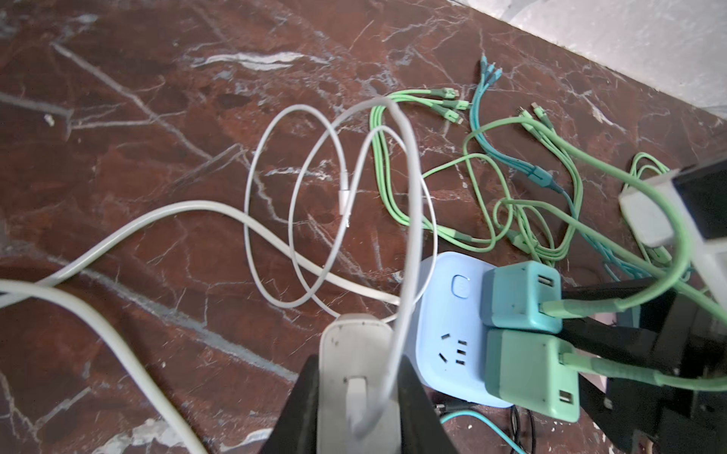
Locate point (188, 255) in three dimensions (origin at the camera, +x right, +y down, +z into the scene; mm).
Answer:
(-125, 20, 183)

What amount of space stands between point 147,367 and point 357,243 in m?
0.16

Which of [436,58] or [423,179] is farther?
[436,58]

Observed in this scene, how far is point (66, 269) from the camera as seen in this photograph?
158 mm

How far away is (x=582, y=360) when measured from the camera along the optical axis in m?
0.14

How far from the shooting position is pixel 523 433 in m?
0.22

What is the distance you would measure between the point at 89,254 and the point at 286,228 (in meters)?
0.12

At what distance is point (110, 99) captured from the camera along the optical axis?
0.646 ft

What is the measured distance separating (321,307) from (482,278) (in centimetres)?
13.2

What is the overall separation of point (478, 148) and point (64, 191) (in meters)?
0.36

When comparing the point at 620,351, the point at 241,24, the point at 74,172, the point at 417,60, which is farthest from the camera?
the point at 417,60

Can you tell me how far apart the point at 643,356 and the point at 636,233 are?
11.20 inches

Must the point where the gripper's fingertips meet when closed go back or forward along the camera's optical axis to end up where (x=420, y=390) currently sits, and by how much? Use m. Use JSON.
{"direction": "back", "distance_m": 0.020}

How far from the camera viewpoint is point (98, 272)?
0.17 meters

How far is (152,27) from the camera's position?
22.1 centimetres

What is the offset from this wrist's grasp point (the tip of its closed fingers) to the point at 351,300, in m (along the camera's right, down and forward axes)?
(-0.008, 0.006, 0.113)

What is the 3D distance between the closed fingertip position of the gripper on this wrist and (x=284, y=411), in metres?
0.03

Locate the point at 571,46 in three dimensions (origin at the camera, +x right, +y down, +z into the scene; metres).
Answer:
(0.347, -0.278, 0.422)

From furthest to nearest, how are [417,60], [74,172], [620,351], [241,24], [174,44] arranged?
[417,60]
[241,24]
[174,44]
[74,172]
[620,351]

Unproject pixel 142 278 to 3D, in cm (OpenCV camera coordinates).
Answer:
(-14.9, 3.3, 17.2)

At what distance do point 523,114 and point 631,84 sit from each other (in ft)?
0.92

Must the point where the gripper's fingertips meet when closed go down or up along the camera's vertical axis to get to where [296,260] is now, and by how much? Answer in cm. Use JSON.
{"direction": "up", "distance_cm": 2.6}

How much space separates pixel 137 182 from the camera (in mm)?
187

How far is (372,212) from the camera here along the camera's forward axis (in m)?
0.23

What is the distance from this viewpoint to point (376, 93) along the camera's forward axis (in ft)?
0.88

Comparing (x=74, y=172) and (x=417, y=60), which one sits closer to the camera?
(x=74, y=172)

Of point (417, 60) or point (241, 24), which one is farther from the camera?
point (417, 60)
